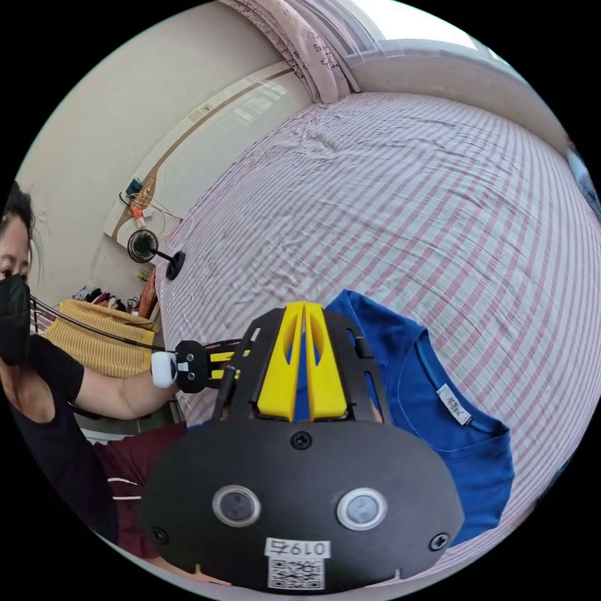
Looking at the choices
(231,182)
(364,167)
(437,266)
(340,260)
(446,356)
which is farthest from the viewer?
(231,182)

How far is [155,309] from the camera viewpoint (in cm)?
108.5

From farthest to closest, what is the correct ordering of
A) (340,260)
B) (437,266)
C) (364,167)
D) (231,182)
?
(231,182) → (364,167) → (340,260) → (437,266)

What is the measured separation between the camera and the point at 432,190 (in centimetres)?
30.1

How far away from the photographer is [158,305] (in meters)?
1.08

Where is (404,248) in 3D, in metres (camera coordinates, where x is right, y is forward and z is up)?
(0.210, 0.310, 0.114)

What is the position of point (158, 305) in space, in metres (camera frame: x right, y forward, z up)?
(-1.101, 1.077, -0.006)

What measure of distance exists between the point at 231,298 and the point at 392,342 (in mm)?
467

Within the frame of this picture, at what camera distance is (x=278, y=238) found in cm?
51.1

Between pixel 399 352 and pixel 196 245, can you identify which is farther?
pixel 196 245

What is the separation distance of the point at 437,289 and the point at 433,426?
0.23 metres

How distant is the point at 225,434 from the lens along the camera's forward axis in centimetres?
4.4

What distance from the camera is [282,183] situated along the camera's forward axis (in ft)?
2.06

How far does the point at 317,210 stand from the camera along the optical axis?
471 millimetres

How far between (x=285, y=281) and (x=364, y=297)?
0.21 m

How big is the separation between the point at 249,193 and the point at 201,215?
48.6 centimetres

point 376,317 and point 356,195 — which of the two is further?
point 356,195

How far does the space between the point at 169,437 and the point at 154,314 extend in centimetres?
105.8

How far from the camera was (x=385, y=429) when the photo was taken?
1.78 inches

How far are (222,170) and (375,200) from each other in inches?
52.45

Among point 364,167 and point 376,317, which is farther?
point 364,167

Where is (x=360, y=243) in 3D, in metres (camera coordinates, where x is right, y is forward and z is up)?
(0.135, 0.371, 0.139)

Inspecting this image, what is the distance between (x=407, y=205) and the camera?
1.080ft
